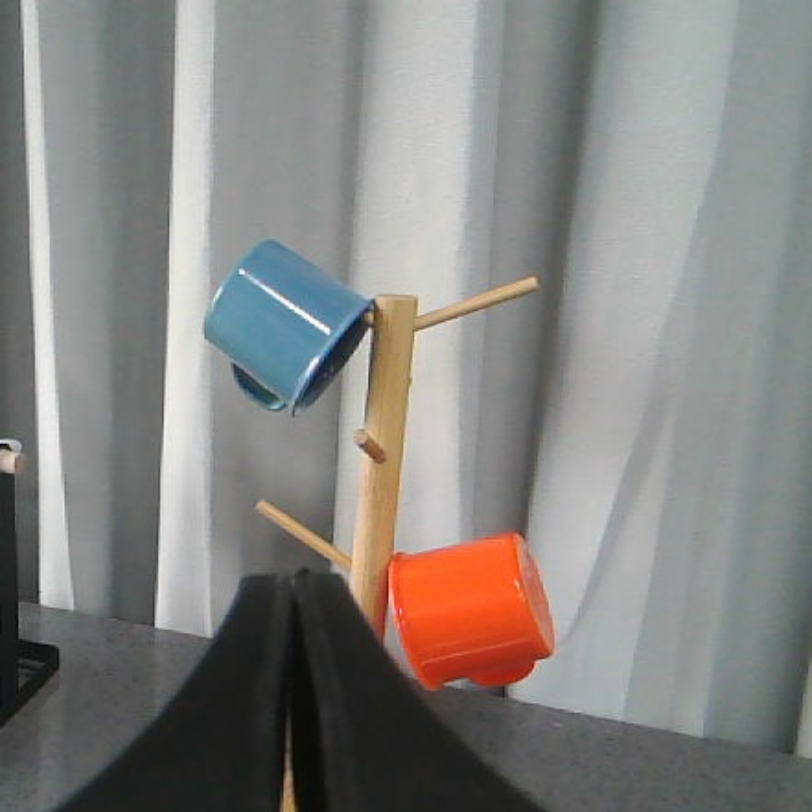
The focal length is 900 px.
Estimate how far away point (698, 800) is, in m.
0.543
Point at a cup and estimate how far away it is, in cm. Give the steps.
Position in the image: (288, 326)
Edge pixels: (219, 291), (339, 367)
Size in the image = sqrt((339 - 219)^2 + (367 - 291)^2) = 142 px
True size: about 7.5 cm
Distance from the camera = focal length * true size / size in the image = 900 * 7.5 / 142 = 47.5 cm
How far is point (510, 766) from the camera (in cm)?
56.4
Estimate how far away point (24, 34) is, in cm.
60.9
